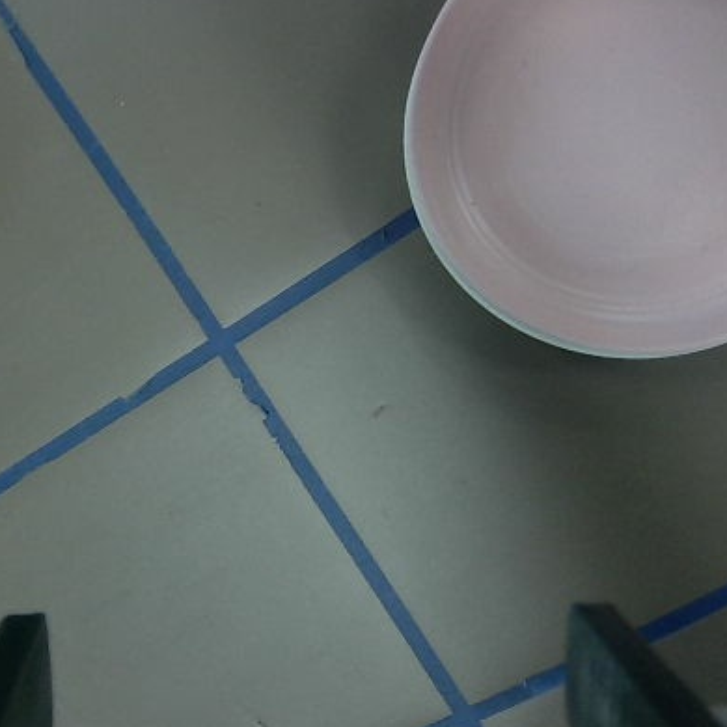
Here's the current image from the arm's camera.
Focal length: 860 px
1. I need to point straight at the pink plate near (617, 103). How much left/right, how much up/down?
Right 160 mm; up 129 mm
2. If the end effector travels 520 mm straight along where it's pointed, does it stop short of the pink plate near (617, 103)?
Nope
